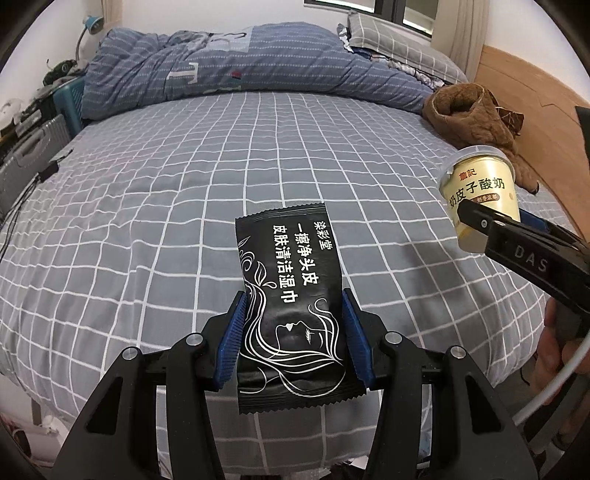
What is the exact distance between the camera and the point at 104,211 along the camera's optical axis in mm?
246

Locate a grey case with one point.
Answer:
(30, 163)

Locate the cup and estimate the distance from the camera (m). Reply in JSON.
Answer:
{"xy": [479, 196], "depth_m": 0.128}

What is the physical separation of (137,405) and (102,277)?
217 millimetres

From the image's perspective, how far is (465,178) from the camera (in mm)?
141

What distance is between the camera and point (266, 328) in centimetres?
9.7

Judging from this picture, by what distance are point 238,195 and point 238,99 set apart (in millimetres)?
552

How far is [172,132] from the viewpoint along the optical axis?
17.41 inches

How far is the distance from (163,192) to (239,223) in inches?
8.55

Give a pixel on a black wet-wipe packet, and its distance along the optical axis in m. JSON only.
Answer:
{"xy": [291, 292], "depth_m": 0.107}

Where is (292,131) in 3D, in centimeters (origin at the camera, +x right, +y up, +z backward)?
(0.0, 24.1, -45.3)

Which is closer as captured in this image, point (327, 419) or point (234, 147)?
point (327, 419)

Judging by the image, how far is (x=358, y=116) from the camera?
59.0 centimetres

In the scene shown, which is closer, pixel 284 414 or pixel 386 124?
pixel 284 414

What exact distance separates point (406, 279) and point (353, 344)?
0.530ft

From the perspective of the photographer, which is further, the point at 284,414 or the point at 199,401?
the point at 284,414

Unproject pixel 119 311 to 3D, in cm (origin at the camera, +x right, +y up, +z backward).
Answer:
(-16.6, -6.5, -16.4)

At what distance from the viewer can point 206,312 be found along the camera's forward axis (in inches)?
7.01

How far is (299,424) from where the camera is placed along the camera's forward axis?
12.9 cm

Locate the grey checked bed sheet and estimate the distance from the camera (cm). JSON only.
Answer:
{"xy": [166, 192], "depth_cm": 28.1}

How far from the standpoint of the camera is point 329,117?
1.816 feet
